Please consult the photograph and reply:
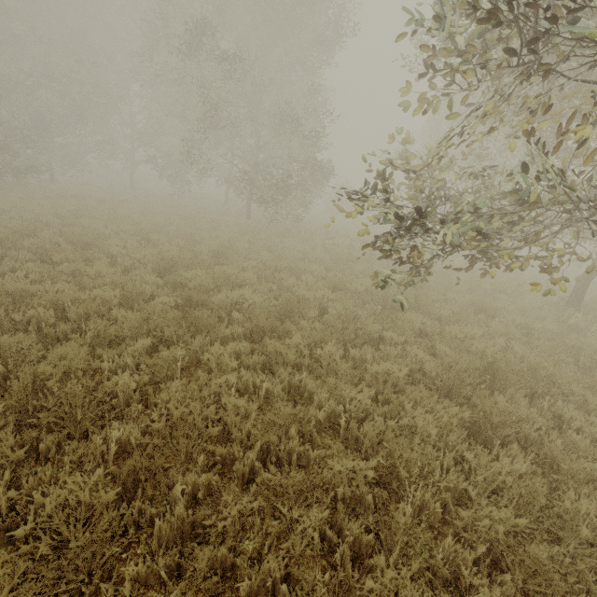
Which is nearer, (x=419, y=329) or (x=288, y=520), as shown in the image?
(x=288, y=520)

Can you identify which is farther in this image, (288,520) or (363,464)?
(363,464)

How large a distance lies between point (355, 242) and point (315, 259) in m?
4.45

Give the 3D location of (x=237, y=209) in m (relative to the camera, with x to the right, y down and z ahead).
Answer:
(-4.64, -6.76, 22.66)

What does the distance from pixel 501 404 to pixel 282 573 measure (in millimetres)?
3331

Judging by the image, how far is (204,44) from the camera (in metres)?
12.0

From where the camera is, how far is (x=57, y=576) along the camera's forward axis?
1.96 m

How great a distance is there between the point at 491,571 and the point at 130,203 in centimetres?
2025

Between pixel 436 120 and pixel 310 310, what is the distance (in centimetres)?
2103

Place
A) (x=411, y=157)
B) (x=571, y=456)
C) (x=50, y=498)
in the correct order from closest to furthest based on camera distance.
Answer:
(x=50, y=498) → (x=571, y=456) → (x=411, y=157)

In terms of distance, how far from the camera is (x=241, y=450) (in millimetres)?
3271

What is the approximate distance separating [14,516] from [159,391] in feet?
6.90

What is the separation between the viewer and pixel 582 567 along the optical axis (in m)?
2.42

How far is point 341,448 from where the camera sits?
12.7 ft

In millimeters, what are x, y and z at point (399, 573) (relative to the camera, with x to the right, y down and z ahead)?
(912, 2475, 2689)

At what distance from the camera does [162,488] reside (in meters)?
3.00

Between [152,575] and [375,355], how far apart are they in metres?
4.62

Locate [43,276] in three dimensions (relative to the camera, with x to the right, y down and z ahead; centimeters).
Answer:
(-607, -52, 710)

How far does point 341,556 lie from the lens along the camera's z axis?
2.64 m

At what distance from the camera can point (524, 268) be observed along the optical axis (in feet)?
12.7

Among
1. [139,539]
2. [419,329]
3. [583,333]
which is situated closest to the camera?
[139,539]

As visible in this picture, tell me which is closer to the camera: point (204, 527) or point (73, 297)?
point (204, 527)

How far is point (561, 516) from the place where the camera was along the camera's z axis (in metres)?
3.24
